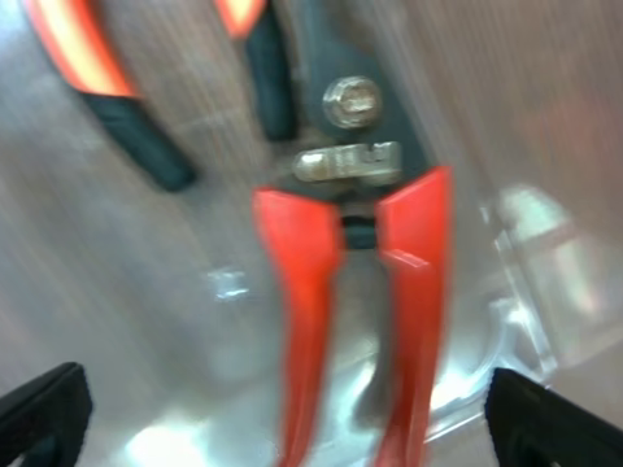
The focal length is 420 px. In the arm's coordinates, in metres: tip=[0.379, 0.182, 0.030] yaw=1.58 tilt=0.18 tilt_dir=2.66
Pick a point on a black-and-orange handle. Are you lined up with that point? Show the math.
Black-and-orange handle: at (64, 20)
Spot straight below the gripper: (276, 310)
Error right in the image ≈ -0.050 m
Error up in the image ≈ 0.080 m
Image right, in the arm's axes = (cos(yaw), sin(yaw)) = (cos(1.58), sin(1.58)) = (-0.009, 1.000)
Image up, in the arm's axes = (-sin(yaw), cos(yaw)) = (-1.000, -0.009)
Move = error right × image right + error up × image up = -0.050 × (-0.009, 1.000) + 0.080 × (-1.000, -0.009) = (-0.080, -0.051) m
New position = tip + move = (0.379, 0.182) + (-0.080, -0.051) = (0.299, 0.131) m
Length of the move = √((-0.080)² + (-0.051)²) = 0.095 m
Lined up (within 0.02 m)? 0.095 ≥ 0.02, so no
